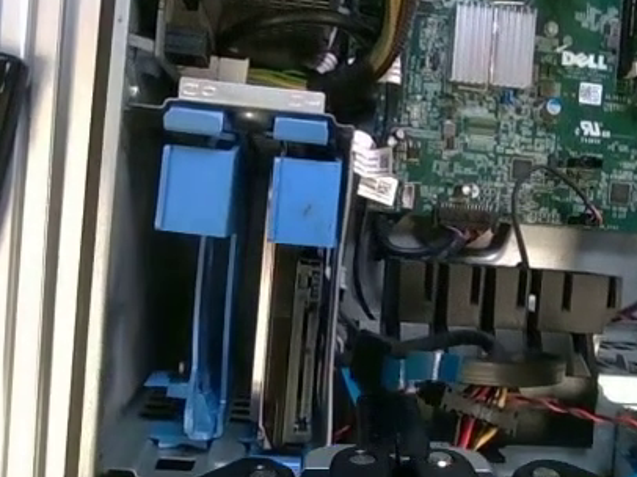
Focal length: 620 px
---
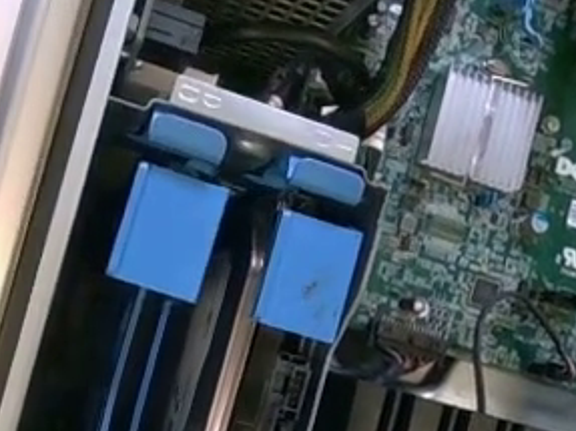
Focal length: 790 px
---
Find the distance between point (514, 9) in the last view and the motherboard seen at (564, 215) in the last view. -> 91 mm
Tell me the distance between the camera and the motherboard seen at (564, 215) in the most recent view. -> 364 mm
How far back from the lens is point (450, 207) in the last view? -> 348 mm
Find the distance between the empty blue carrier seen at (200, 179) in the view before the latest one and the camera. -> 189 mm
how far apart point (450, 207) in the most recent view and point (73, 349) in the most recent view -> 199 mm
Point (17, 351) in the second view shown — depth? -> 147 mm
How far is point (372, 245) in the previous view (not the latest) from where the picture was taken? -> 335 mm
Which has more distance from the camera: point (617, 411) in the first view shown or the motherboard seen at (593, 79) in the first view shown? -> The motherboard seen at (593, 79) in the first view shown
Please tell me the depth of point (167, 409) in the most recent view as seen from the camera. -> 202 mm
